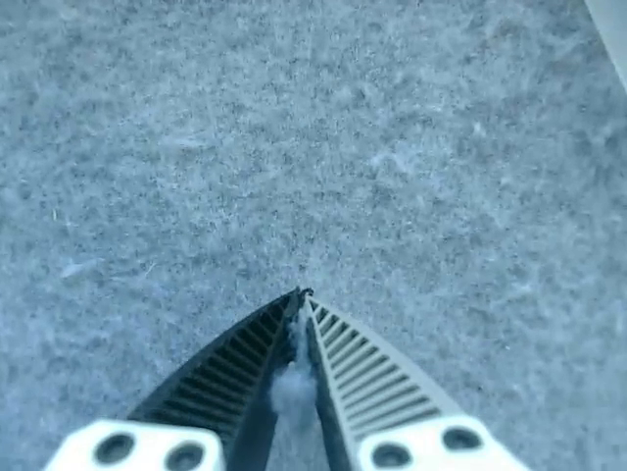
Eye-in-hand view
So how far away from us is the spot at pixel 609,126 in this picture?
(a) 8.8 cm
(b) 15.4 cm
b
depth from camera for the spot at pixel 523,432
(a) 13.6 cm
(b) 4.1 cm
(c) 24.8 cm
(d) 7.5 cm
a
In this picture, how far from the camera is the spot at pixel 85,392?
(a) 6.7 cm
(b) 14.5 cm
b
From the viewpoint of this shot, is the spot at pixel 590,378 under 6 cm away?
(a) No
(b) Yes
a
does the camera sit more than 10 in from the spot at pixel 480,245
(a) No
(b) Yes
a
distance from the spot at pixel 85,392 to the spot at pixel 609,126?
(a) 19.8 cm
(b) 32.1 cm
a
